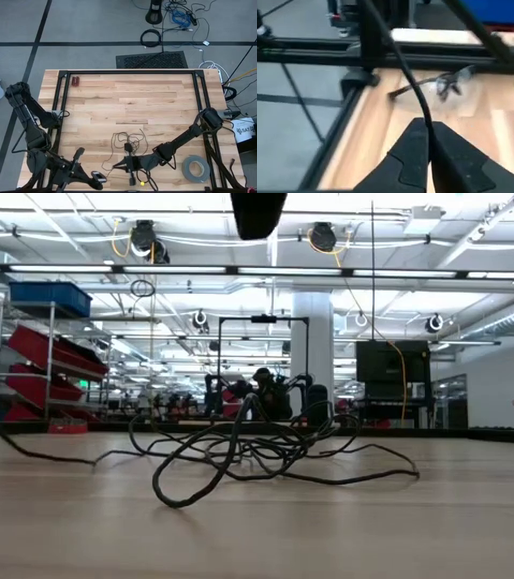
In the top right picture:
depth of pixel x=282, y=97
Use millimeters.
1765 mm.
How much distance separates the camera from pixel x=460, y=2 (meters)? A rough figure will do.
0.40 m.
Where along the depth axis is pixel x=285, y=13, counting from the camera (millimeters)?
3066 mm.
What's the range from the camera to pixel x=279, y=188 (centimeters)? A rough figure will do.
121 cm.
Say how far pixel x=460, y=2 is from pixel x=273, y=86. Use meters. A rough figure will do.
1.70 m.
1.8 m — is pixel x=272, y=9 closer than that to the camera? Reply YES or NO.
NO.
